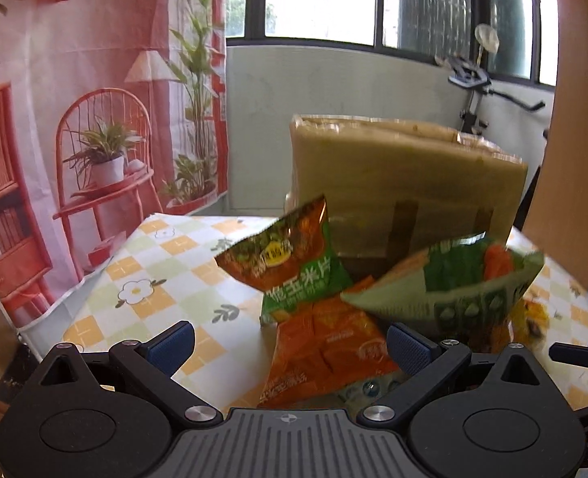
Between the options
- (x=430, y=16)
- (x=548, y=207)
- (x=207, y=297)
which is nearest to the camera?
(x=207, y=297)

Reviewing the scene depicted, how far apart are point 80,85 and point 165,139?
44.3cm

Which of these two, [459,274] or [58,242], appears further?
[58,242]

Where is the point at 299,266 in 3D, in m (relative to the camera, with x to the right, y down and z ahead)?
(0.005, 0.025, 0.282)

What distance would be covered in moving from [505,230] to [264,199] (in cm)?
154.8

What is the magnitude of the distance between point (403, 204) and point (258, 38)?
64.75 inches

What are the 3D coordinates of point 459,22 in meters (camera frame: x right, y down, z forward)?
(1.118, -1.488, 1.429)

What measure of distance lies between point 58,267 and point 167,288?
640 millimetres

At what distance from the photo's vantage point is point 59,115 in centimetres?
62.0

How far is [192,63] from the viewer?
1061 millimetres

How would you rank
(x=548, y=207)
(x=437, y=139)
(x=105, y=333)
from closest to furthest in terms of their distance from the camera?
(x=105, y=333) → (x=437, y=139) → (x=548, y=207)

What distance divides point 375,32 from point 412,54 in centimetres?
26.2

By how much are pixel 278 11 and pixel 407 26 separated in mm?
803

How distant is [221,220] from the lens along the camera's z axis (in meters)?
0.588

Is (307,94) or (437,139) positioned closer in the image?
(437,139)

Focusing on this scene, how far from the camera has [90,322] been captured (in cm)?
31.9

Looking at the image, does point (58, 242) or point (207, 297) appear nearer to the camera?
point (207, 297)

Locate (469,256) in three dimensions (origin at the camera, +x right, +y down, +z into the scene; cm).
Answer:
(14.5, 1.3, 21.9)

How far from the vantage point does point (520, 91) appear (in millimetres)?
1097

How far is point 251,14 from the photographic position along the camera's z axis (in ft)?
4.565

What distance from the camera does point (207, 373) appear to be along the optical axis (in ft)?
0.914

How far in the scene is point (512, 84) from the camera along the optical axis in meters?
1.149

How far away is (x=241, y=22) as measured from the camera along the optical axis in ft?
4.666
